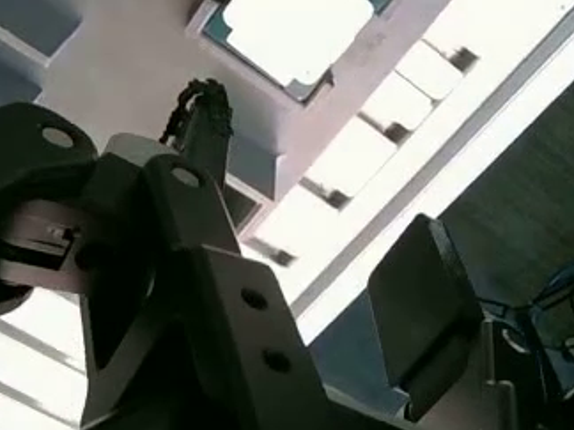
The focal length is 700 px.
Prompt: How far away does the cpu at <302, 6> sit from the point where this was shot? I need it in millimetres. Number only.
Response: 249

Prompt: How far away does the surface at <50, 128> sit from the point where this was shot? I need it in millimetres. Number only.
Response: 112

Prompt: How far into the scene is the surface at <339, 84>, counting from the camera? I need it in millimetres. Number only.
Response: 279

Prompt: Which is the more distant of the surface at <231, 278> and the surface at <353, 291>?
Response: surface at <353, 291>

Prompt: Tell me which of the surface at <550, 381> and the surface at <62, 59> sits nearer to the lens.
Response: surface at <550, 381>

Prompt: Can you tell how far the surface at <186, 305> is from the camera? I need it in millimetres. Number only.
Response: 91

